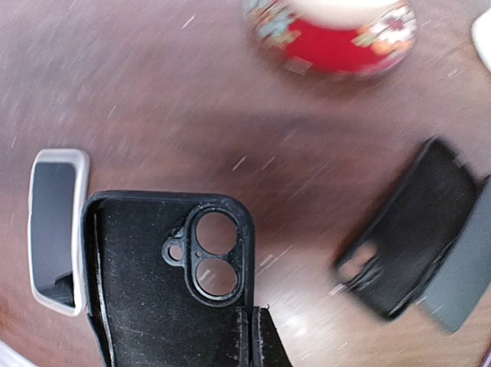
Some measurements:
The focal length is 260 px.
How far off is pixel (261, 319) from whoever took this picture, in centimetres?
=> 8.0 cm
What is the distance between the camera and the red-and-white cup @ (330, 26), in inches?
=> 7.5 in
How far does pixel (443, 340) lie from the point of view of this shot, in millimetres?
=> 163 mm
